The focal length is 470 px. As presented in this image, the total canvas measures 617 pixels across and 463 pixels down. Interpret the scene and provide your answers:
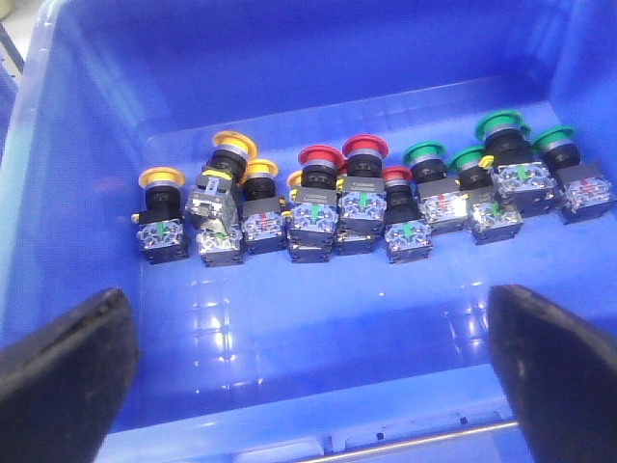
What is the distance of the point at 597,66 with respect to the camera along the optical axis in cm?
37.9

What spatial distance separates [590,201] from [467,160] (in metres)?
0.096

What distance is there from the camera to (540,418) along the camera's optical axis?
8.7 cm

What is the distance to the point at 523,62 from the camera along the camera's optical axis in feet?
1.504

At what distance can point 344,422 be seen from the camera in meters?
0.190

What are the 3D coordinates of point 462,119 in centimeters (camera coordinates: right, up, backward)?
(14.6, 8.8, -45.6)

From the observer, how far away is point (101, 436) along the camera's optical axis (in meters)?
0.090

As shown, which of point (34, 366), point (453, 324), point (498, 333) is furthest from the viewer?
point (453, 324)

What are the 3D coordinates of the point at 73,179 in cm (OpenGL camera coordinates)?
(-15.4, 2.1, -31.3)

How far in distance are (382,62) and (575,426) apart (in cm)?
39.8

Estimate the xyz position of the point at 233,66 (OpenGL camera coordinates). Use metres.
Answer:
(-0.065, 0.126, -0.414)

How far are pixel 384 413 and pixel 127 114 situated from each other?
0.347m

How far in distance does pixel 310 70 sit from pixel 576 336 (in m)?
0.387

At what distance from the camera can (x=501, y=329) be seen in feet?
0.318

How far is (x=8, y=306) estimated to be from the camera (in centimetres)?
22.8

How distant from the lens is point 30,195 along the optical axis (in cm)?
26.3

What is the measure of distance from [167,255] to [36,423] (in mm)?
328

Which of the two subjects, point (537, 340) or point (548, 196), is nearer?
point (537, 340)

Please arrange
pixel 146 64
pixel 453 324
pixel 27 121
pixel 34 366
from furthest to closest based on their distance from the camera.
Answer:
pixel 146 64
pixel 453 324
pixel 27 121
pixel 34 366

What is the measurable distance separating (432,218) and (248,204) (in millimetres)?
151

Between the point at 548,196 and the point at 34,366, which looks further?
the point at 548,196

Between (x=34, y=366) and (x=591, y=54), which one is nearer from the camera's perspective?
(x=34, y=366)

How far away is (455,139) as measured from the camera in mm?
444
